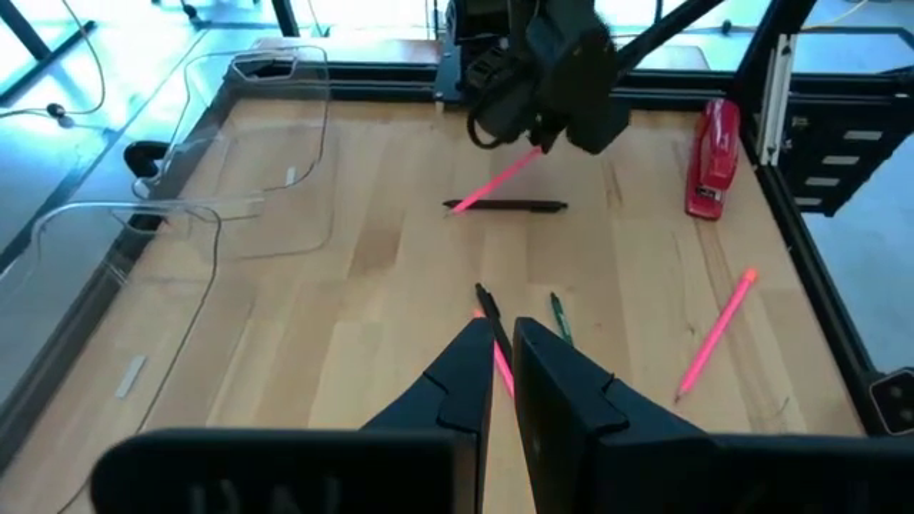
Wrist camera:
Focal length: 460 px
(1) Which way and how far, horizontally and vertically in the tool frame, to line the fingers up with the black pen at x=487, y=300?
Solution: right 0.6 inches, down 5.5 inches
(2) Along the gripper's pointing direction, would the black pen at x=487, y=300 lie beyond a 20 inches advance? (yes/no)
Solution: no
